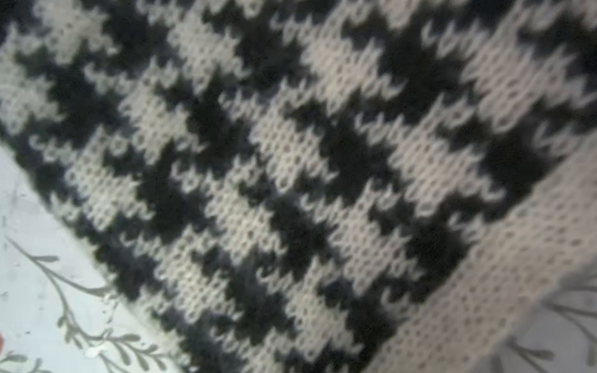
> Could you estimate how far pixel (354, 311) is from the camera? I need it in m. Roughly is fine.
About 0.09 m.
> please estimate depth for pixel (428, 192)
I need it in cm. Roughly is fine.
About 8 cm.
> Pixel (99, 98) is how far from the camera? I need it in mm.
About 109 mm.
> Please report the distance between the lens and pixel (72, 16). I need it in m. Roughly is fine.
About 0.11 m.
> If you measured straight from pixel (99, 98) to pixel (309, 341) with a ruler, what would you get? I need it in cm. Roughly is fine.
About 8 cm.
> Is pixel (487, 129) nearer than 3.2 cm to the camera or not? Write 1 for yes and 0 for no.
0
